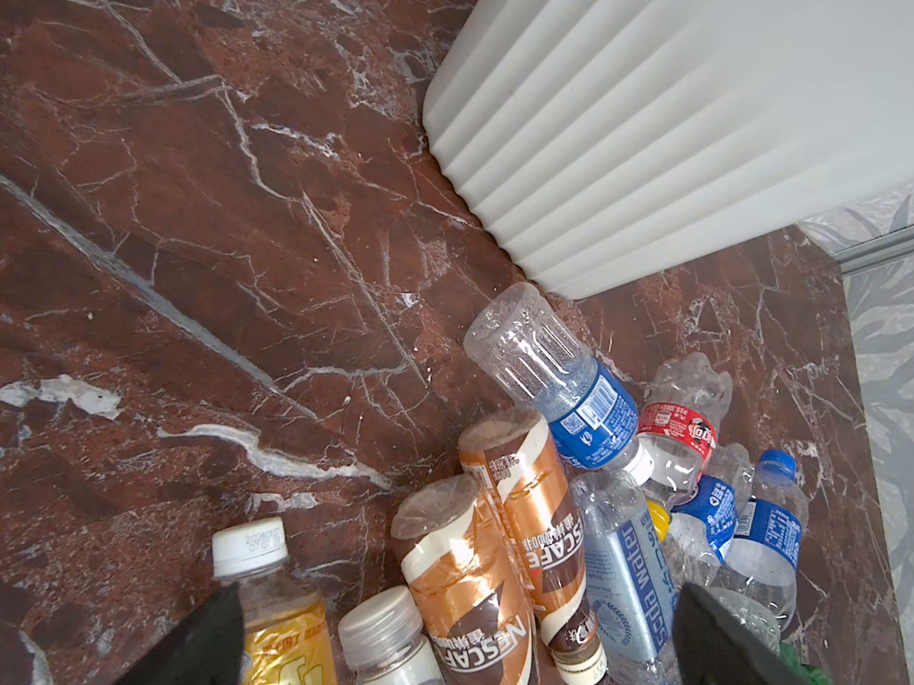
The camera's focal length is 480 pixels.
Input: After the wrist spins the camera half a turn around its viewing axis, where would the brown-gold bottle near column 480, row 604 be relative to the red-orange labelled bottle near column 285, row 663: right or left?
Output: Left
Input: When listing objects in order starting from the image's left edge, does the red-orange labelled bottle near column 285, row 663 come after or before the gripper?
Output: Before
